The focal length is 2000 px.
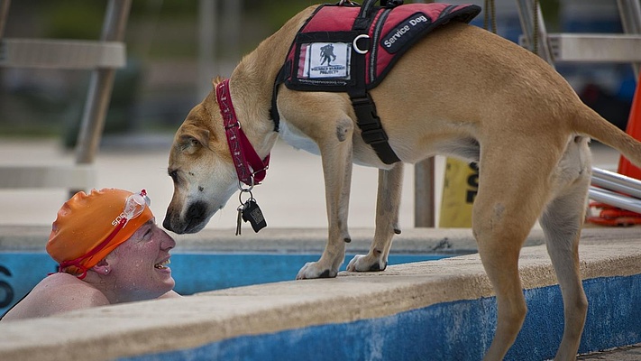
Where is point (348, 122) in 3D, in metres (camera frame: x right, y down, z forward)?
(0.10, -0.21, 7.08)

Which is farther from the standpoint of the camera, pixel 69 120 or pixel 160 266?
pixel 69 120

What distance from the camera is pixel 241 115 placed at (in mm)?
7747

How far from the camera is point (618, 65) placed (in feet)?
148

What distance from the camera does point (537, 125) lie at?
6240 millimetres

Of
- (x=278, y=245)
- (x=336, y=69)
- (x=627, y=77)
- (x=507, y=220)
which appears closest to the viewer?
(x=507, y=220)

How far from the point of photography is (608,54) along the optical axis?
1184cm

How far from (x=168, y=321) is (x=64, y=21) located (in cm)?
7447

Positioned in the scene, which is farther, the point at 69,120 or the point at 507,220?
the point at 69,120

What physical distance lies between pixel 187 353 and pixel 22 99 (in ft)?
242

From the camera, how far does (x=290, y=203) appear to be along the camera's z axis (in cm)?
2272

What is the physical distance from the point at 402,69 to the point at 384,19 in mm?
304

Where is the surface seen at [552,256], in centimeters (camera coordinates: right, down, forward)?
(80, 26, 692)

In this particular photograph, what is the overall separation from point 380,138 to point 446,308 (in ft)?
2.70

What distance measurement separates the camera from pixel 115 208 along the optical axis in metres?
7.44

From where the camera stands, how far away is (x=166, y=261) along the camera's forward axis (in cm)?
785

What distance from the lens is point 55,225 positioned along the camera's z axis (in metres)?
7.43

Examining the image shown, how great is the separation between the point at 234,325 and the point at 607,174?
15.9 ft

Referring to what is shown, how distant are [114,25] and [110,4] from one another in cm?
18

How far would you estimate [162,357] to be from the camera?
452 centimetres

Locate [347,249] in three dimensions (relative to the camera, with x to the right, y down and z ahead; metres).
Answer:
(0.15, 0.38, 11.12)

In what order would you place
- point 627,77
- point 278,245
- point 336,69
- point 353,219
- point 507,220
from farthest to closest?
point 627,77 > point 353,219 > point 278,245 > point 336,69 > point 507,220

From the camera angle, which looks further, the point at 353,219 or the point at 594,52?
the point at 353,219
